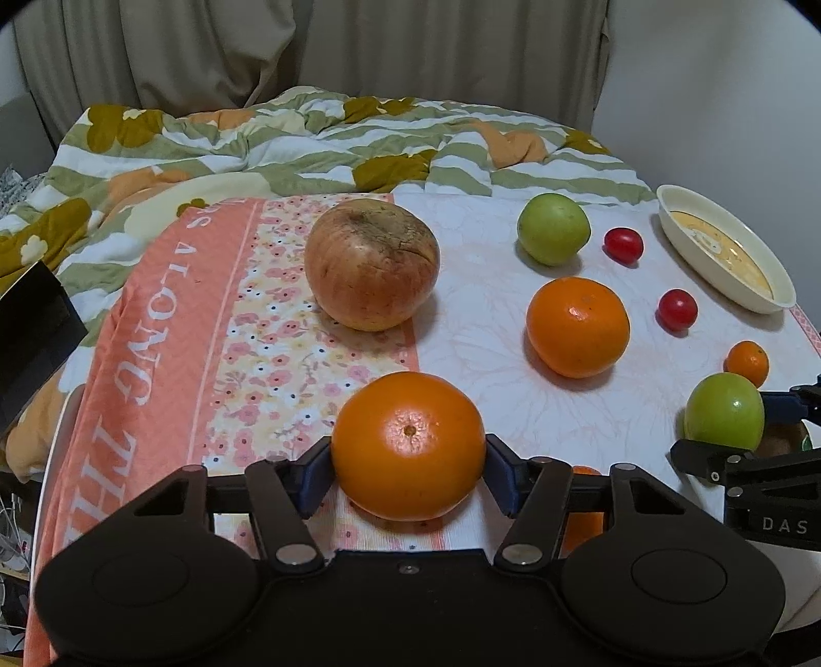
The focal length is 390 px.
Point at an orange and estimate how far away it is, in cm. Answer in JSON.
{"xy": [409, 436], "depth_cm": 12.3}
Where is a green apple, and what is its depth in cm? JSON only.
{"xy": [554, 228], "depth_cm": 23.5}
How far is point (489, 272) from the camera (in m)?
0.255
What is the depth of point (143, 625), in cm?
3.5
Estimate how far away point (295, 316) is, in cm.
21.8
